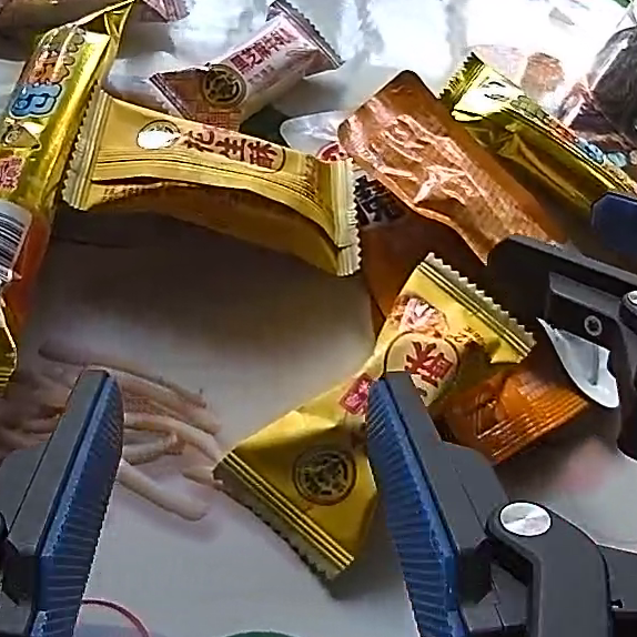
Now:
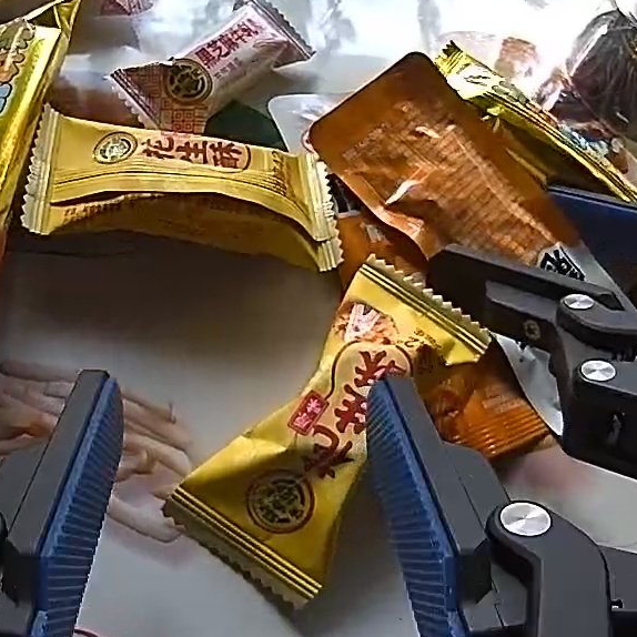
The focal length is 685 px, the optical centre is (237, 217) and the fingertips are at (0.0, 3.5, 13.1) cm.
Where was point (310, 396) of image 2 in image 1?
[362, 378]
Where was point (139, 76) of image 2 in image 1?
[176, 79]
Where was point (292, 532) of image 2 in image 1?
[332, 504]
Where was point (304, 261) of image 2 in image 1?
[325, 264]
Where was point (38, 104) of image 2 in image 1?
[83, 103]
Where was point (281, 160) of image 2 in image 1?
[313, 164]
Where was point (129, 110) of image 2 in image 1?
[167, 110]
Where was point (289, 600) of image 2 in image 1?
[323, 570]
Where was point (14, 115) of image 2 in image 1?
[63, 113]
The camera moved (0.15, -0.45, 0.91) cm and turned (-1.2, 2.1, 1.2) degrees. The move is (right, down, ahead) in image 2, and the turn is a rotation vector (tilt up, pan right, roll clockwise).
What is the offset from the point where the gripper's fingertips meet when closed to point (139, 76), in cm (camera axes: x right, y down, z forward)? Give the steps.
In image 1: (176, 79)
Lens distortion: too large to triangulate
Estimated depth ≈ 19.5 cm
Right of the camera = (x − centre x) × depth / focal length = (139 − 237) × 19.5 / 685 = -2.8 cm
Down from the camera = (y − centre y) × depth / focal length = (76 − 217) × 19.5 / 685 = -4.0 cm
From the fingertips = (right, down, depth) − fingertips = (-2.8, -4.0, 19.5) − (0.0, 3.5, 13.1) = (-2.8, -7.5, 6.4) cm
Between the fingers? no
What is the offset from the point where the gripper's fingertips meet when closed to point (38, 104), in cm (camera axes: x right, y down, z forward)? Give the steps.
In image 1: (83, 103)
Lens distortion: too large to triangulate
Estimated depth ≈ 16.9 cm
Right of the camera ≈ -5.1 cm
Down from the camera ≈ -2.9 cm
From the fingertips = (right, down, depth) − fingertips = (-5.1, -2.9, 16.9) − (0.0, 3.5, 13.1) = (-5.1, -6.4, 3.8) cm
Between the fingers? no
